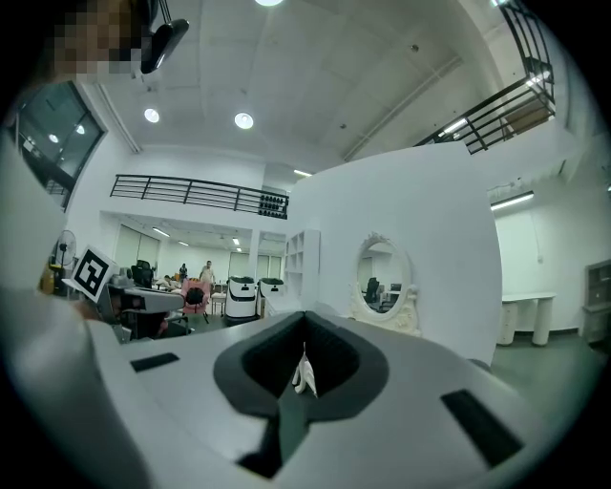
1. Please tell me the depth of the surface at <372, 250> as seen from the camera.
1.18 metres
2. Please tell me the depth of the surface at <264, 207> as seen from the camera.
4.03 metres
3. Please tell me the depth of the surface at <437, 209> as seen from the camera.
0.70 metres
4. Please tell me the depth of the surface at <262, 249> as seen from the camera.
5.39 metres
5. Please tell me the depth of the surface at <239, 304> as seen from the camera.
2.68 metres
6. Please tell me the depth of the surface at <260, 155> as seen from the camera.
4.23 metres
